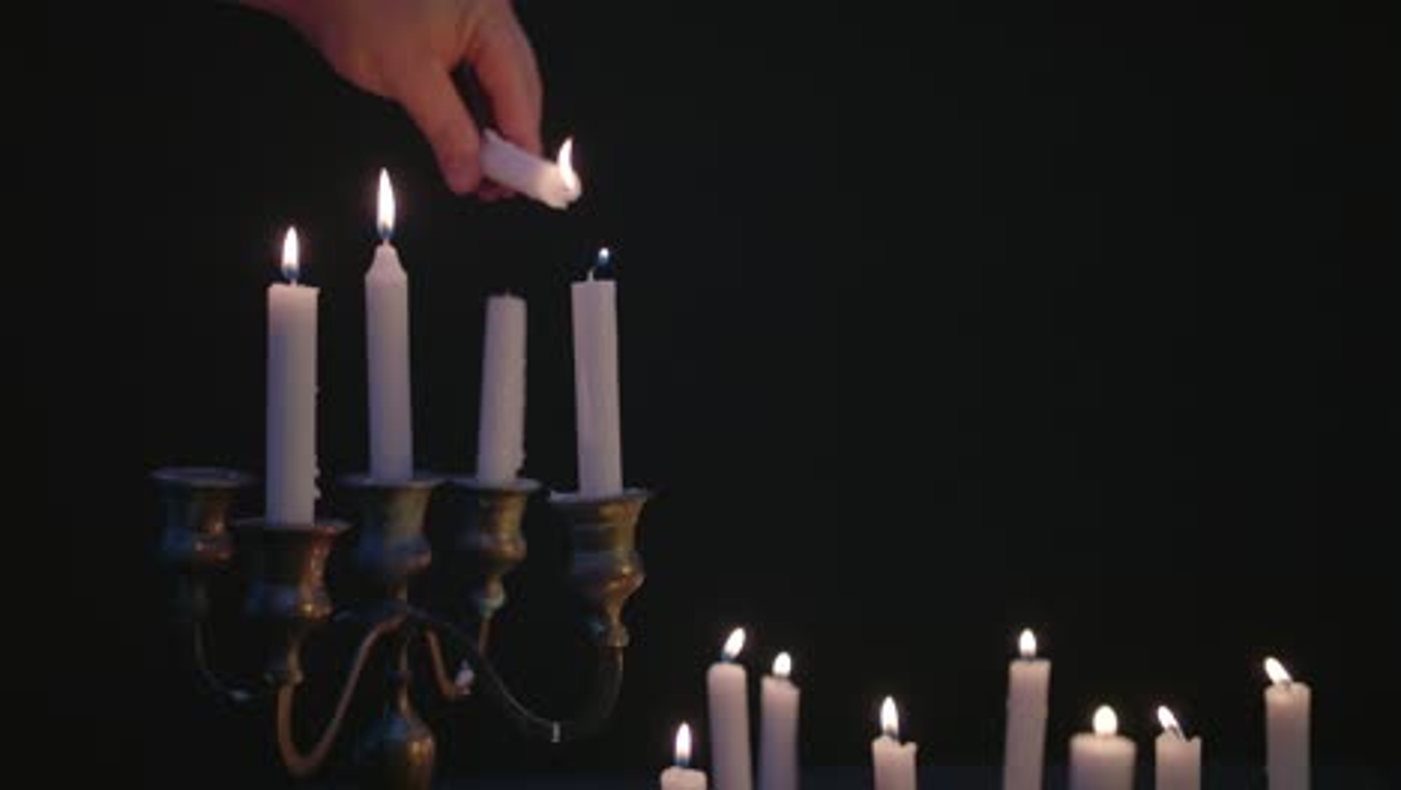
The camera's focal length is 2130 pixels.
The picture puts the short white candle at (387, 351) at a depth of 1.0 m.
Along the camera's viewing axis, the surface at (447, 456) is 1.4 m out.
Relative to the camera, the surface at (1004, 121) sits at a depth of 1.4 m.
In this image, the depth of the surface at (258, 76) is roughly 1.4 m.
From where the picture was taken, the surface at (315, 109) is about 1.4 m away.
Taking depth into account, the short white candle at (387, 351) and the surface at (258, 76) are 0.5 m apart.
